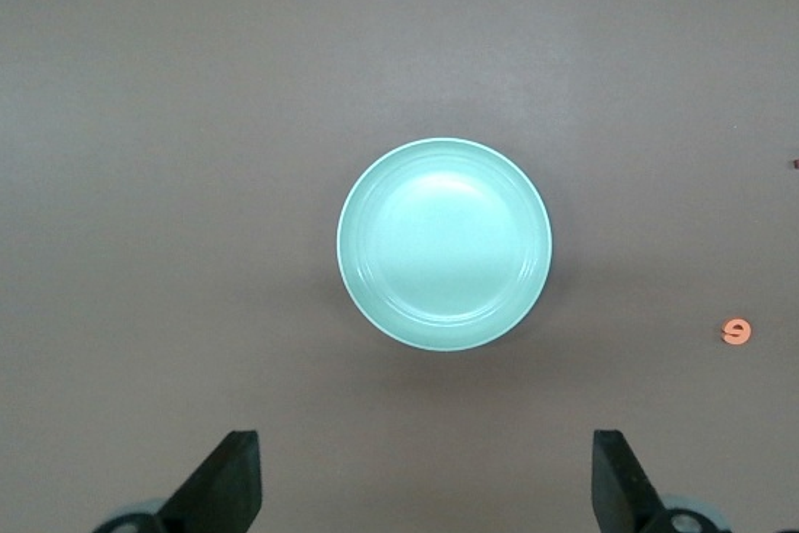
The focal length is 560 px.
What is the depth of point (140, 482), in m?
0.57
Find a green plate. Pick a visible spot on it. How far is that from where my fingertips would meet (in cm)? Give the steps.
Where the fingertips would meet: pixel (428, 442), depth ≈ 16.4 cm
Green plate: pixel (445, 238), depth ≈ 53.3 cm
Forward = object depth − fingertip depth = 53.3 − 16.4 = 36.9 cm
Right of the fingertips ≈ -0.7 cm
Down from the fingertips ≈ -5.4 cm
Distance = √(forward² + right² + down²) = √(36.9² + (-0.7)² + (-5.4)²) = 37.3 cm
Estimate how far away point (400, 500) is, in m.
0.57
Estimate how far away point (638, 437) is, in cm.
55.6
